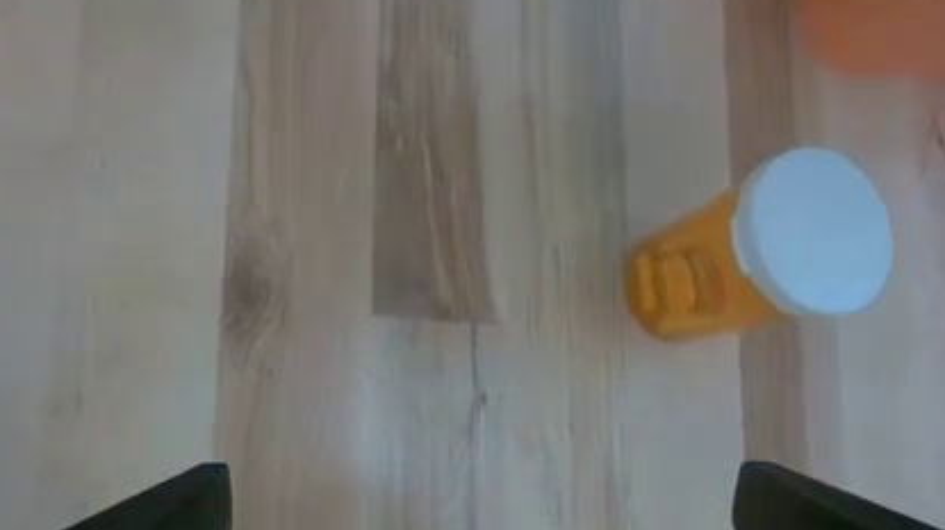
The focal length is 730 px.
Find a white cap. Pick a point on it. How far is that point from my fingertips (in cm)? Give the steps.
Where the fingertips would meet: at (487, 487), depth ≈ 10.9 cm
White cap: at (809, 226), depth ≈ 18.8 cm
Forward = object depth - fingertip depth = 18.8 - 10.9 = 7.9 cm
Right of the fingertips ≈ 9.1 cm
Down from the fingertips ≈ -5.4 cm
Distance = √(forward² + right² + down²) = √(7.9² + 9.1² + (-5.4)²) = 13.2 cm
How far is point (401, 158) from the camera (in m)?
0.233
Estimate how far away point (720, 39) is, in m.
0.275
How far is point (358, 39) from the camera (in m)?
0.234
